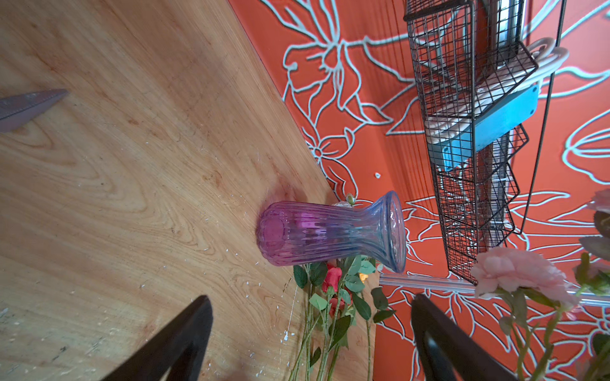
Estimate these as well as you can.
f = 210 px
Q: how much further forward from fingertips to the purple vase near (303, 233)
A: approximately 19.0 cm
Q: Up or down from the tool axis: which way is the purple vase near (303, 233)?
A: down
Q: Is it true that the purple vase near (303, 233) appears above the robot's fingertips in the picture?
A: yes
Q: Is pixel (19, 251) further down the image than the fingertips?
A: no
